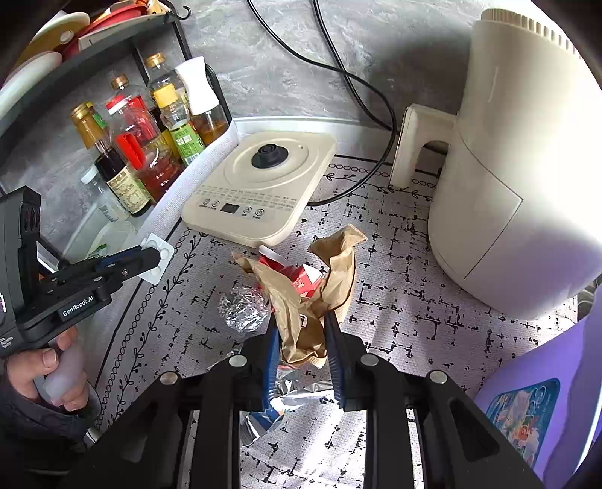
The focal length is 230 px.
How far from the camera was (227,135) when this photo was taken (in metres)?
0.362

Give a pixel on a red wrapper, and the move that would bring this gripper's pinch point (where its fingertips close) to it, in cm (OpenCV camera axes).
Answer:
(301, 278), offset (-0.1, -1.9, 7.3)

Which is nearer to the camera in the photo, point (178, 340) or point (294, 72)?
point (178, 340)

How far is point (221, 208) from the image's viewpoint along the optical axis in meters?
0.278

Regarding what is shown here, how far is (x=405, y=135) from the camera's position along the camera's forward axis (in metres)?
0.197

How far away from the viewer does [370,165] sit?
32.3cm

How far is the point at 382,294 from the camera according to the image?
0.217 meters

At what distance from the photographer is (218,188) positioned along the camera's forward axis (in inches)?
11.91

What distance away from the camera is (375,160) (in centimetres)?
32.5

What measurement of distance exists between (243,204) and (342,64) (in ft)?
0.787

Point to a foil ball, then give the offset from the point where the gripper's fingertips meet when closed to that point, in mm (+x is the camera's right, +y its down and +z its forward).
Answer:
(245, 305), offset (-49, 4, 64)

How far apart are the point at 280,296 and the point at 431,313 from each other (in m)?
0.165

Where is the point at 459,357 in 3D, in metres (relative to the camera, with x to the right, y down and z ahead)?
(0.152, 0.095, 0.168)

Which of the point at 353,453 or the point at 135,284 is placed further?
the point at 135,284

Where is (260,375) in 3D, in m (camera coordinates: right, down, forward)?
(-0.014, 0.041, 0.073)

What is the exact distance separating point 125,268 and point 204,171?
10.53 inches

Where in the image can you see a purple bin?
(545, 394)

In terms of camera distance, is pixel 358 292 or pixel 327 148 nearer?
pixel 358 292

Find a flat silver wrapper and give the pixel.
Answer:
(297,394)

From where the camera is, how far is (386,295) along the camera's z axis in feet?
0.709
